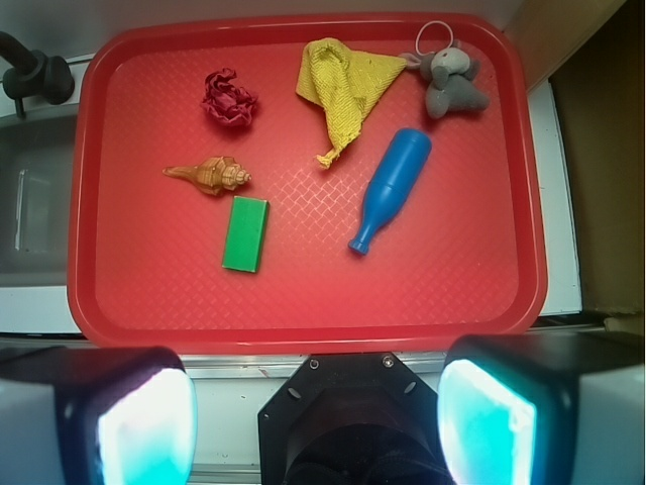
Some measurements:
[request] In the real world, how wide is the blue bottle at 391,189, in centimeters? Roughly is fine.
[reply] I'd estimate 3 centimeters.
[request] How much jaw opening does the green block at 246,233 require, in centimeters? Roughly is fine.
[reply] It measures about 3 centimeters.
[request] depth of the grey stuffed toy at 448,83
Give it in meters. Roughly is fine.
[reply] The grey stuffed toy at 448,83 sits about 0.27 meters away.
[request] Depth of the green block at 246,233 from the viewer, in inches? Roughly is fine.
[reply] Depth: 11 inches.
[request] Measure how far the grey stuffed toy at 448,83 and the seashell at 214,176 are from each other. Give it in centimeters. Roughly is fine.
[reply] 21 centimeters
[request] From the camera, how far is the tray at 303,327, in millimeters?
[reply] Somewhere near 285 millimeters.
